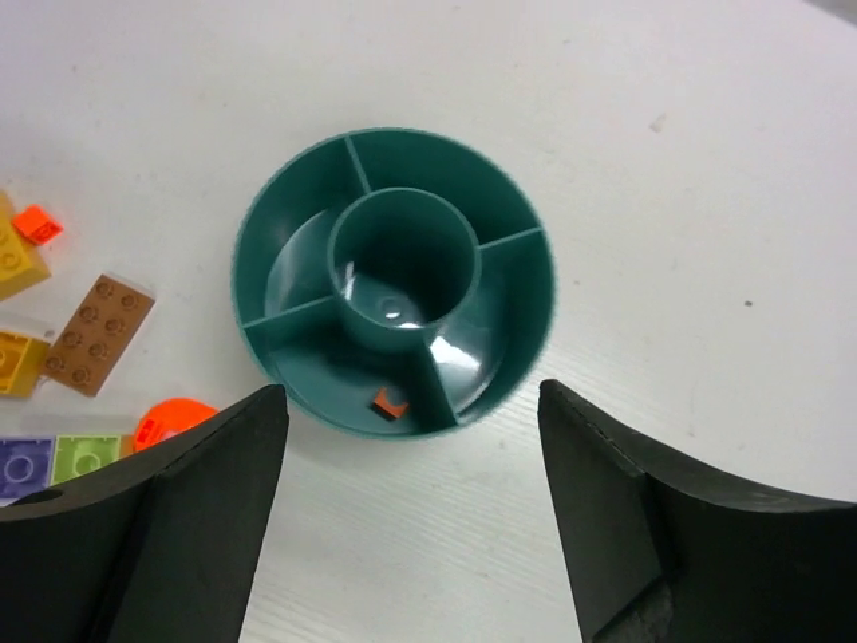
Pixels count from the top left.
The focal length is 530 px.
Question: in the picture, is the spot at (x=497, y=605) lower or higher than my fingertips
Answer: Lower.

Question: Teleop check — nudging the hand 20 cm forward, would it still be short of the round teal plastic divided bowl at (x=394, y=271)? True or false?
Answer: False.

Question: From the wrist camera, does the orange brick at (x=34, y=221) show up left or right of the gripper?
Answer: Left.

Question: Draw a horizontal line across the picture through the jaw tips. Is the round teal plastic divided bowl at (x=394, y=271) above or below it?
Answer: Above.

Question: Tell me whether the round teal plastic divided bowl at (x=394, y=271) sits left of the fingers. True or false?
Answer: True.

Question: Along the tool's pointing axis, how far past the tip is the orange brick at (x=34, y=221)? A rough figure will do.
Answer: 6 in.

